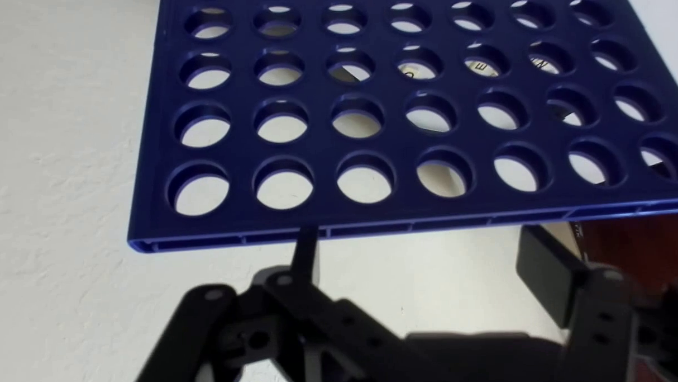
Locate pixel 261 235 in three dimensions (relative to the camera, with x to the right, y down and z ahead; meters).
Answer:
(-0.029, 0.017, 0.155)

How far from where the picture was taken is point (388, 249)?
0.49 metres

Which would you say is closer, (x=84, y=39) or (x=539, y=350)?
(x=539, y=350)

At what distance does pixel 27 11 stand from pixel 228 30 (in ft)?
0.49

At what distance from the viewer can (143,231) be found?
146 mm

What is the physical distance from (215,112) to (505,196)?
0.13 meters

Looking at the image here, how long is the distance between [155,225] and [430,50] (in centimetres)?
14.6

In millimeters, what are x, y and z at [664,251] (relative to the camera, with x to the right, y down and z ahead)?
(1018, 191, 1267)

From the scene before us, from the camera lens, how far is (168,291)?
0.840 ft

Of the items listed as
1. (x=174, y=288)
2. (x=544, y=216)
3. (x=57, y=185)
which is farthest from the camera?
(x=174, y=288)

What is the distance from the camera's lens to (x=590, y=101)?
19.0 cm

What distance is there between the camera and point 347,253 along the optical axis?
428mm

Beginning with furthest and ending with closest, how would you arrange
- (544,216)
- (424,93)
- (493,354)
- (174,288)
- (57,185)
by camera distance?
1. (174,288)
2. (57,185)
3. (424,93)
4. (544,216)
5. (493,354)

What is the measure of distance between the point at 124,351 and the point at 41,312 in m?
0.05

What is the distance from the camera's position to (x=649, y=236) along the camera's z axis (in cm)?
130.0

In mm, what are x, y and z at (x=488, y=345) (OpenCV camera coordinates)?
(34, 35, 92)

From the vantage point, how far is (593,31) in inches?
8.25

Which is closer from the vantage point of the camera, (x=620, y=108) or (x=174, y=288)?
(x=620, y=108)

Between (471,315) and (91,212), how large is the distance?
511 millimetres

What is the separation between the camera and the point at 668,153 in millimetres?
184

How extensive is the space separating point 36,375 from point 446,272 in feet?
1.60

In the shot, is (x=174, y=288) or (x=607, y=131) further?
(x=174, y=288)

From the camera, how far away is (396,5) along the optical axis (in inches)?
8.60
